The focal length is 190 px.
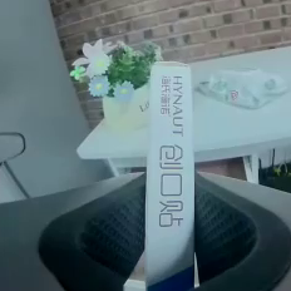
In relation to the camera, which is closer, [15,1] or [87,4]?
[15,1]

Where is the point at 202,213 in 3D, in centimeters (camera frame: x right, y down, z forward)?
(2.9, 3.7, 10.1)

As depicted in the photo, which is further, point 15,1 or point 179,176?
point 15,1

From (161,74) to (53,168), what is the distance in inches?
30.84

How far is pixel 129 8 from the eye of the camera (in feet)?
2.19

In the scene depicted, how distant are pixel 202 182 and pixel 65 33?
985 millimetres

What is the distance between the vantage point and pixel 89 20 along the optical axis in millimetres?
740

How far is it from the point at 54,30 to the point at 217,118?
2.692 feet

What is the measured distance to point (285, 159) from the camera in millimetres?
897

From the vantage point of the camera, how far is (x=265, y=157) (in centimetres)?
91.8

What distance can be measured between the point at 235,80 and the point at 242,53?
0.48m

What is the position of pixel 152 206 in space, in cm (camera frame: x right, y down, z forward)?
(0.3, 3.2, 10.6)

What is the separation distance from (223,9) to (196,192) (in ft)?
2.60

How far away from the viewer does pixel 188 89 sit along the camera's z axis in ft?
0.33

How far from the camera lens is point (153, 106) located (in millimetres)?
104

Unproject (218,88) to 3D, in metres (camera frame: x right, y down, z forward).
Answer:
(0.161, -0.119, 0.383)

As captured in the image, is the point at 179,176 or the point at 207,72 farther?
the point at 207,72

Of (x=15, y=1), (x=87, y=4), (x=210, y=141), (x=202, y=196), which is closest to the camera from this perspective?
(x=202, y=196)

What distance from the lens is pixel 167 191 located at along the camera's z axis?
0.347 ft

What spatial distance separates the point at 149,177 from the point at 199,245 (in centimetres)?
4.7

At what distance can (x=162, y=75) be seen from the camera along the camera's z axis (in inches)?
4.02

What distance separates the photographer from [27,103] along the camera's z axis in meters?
0.64

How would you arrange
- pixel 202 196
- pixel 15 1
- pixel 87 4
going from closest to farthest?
pixel 202 196
pixel 15 1
pixel 87 4
